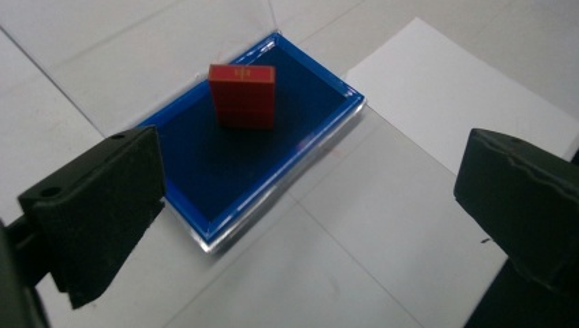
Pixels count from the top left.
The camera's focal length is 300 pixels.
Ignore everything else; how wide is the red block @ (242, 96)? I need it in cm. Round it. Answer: around 3 cm
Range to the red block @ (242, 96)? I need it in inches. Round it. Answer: around 6 in
